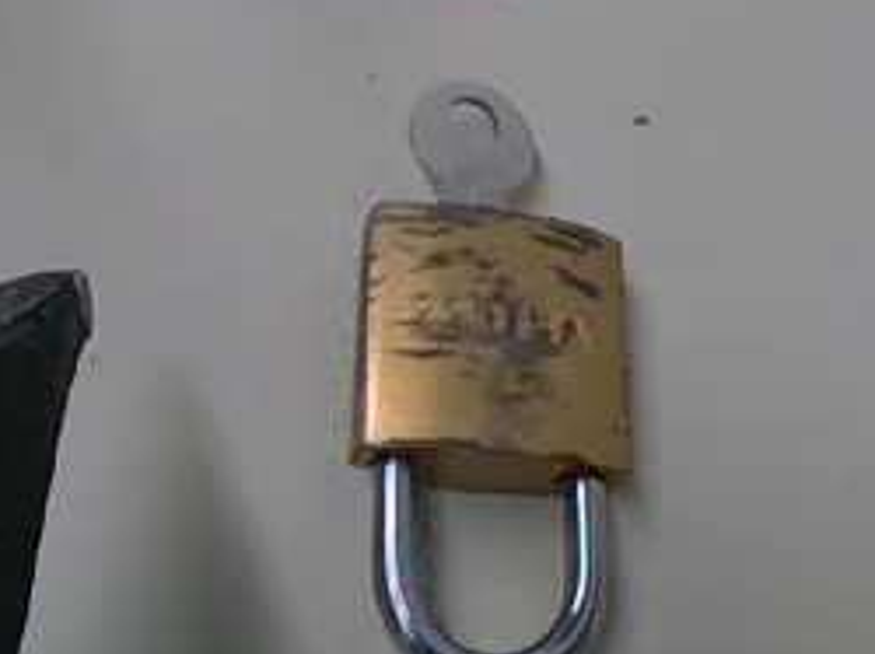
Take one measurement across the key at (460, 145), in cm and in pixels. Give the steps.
Actual size ≈ 1.3 cm
Edge pixels: (411, 145), (533, 145)
Size in pixels = 533 - 411 = 122 px
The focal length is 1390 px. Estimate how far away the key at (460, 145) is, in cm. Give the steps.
Depth = focal length · actual size / size in pixels = 1390 · 1.3 / 122 = 14.8 cm
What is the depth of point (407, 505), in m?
0.12
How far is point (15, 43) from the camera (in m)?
0.15
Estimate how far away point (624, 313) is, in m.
0.14
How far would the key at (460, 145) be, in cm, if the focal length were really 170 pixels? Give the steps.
Depth = focal length · actual size / size in pixels = 170 · 1.3 / 122 = 1.8 cm
